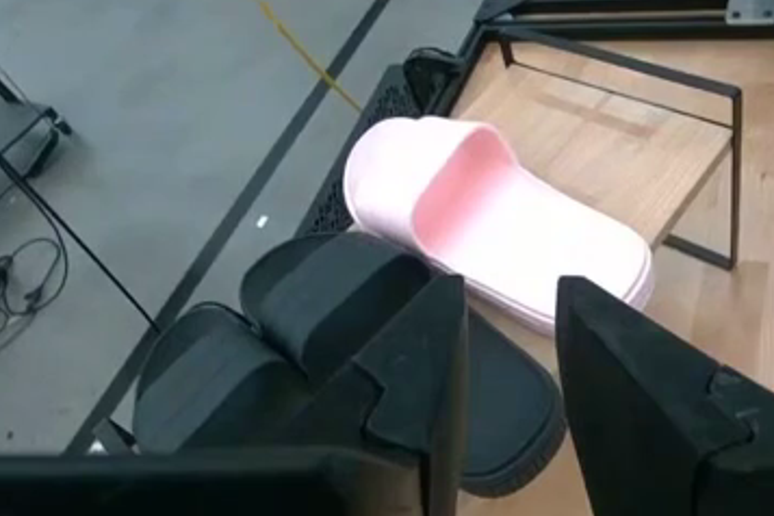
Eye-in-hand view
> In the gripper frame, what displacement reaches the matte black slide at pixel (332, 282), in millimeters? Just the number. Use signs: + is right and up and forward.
(-82, -139, 277)
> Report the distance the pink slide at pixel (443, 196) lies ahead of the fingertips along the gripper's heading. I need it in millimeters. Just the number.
329
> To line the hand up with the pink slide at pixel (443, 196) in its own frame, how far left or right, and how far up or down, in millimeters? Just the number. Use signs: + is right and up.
(-17, -103)
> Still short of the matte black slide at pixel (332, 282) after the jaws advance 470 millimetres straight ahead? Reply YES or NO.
NO
